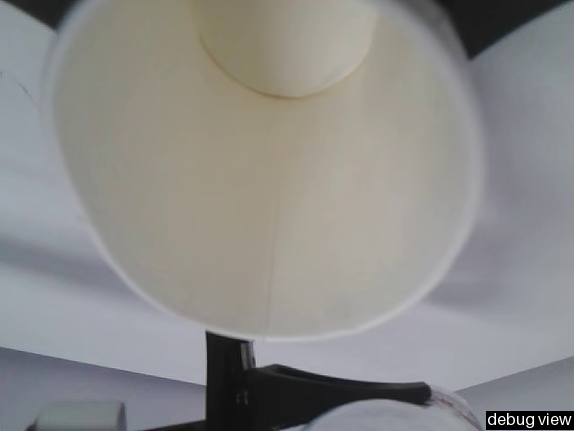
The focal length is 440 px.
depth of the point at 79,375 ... 711 mm
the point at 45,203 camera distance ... 360 mm
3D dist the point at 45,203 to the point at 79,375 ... 454 mm
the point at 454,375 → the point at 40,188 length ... 470 mm
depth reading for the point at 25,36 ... 229 mm
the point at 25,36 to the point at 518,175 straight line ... 274 mm
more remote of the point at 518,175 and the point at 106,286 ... The point at 106,286
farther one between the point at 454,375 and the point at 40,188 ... The point at 454,375
